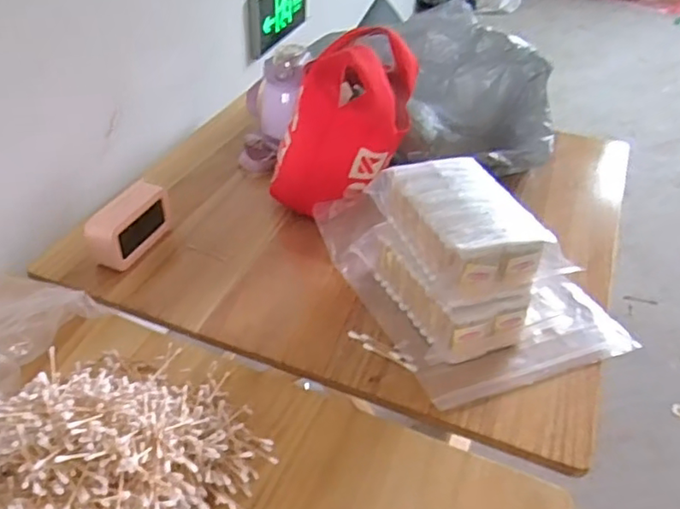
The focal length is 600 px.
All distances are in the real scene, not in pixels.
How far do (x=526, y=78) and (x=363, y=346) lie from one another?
58.5cm

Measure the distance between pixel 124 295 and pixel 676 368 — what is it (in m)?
1.307

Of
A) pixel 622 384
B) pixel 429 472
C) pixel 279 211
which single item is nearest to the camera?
pixel 429 472

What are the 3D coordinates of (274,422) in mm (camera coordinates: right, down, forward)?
(-72, 186, 644)

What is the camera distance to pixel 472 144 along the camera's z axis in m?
1.104

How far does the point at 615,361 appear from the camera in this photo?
154.5cm

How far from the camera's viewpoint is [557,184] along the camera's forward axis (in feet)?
3.680

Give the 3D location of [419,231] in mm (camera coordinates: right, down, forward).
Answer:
(95, -27, 745)

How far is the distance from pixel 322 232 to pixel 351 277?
0.104m

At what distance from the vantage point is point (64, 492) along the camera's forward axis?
1.490ft

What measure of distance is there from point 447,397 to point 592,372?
0.187 meters

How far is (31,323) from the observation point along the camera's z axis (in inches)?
25.41

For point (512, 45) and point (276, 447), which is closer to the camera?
point (276, 447)

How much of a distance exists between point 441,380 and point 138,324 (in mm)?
385

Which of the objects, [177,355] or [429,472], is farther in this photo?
[177,355]

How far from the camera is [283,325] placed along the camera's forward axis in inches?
30.80

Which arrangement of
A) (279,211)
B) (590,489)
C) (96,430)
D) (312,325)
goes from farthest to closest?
(590,489)
(279,211)
(312,325)
(96,430)

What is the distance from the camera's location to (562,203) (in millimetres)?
1076

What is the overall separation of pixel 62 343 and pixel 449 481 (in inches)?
18.79

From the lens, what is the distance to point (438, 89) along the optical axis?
1084mm

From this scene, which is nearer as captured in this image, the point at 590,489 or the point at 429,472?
the point at 429,472

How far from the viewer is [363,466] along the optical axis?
24.08 inches

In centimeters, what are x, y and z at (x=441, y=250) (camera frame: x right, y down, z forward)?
(11.5, -0.3, 70.2)
